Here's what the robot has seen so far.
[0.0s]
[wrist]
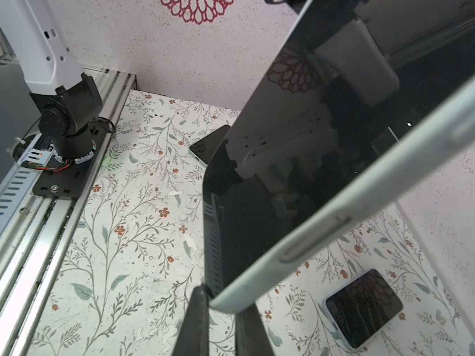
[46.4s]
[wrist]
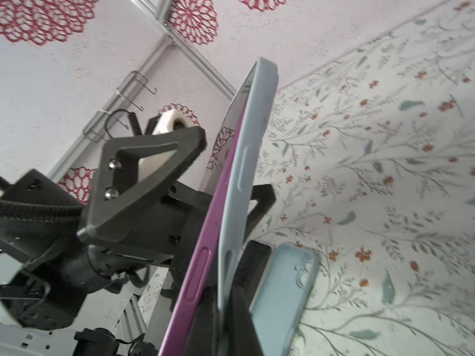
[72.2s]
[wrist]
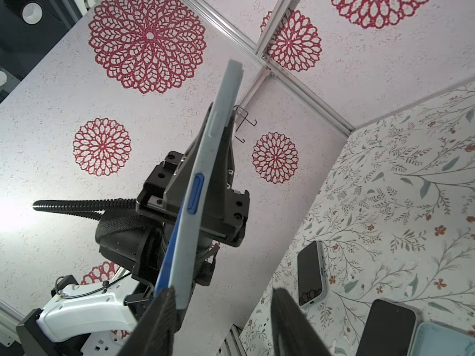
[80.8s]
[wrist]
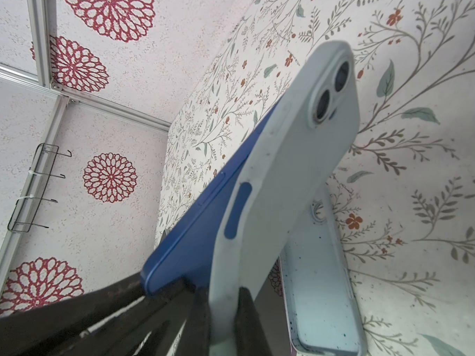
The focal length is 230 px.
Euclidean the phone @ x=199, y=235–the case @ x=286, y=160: 5 cm
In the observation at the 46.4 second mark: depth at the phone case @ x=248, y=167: 10 cm
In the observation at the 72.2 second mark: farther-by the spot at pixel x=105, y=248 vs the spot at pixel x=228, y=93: 13 cm
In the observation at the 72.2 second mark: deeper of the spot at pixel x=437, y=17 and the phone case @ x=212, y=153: the spot at pixel x=437, y=17
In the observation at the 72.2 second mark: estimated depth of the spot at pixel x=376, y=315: 38 cm
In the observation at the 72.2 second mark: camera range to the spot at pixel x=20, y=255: 62 cm
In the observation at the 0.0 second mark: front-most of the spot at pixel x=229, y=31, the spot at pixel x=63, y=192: the spot at pixel x=63, y=192
